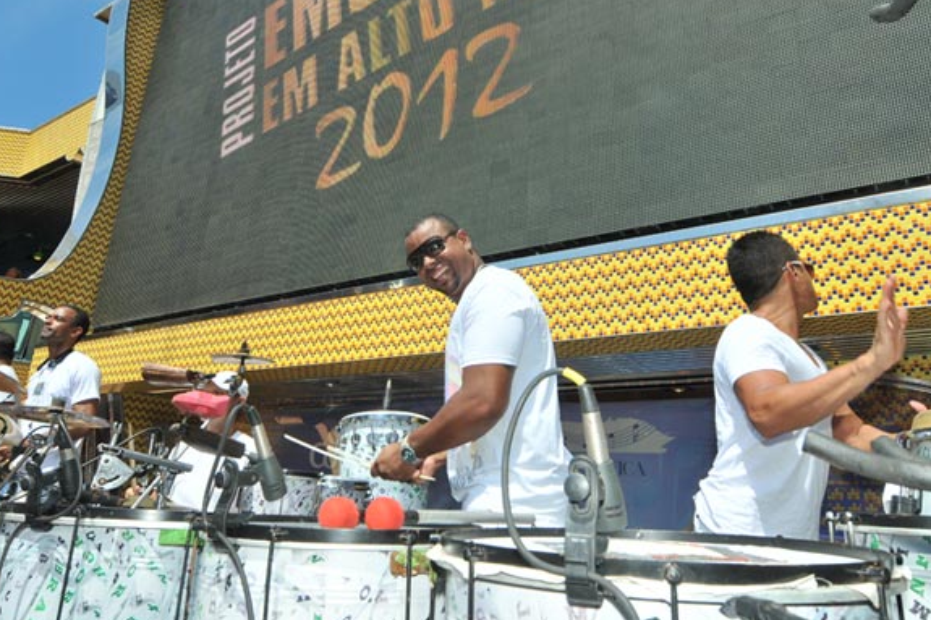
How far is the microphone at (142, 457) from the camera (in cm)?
211.7
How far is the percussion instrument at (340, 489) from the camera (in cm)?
275.6
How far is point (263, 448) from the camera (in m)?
1.65
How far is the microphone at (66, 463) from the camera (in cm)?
200.4
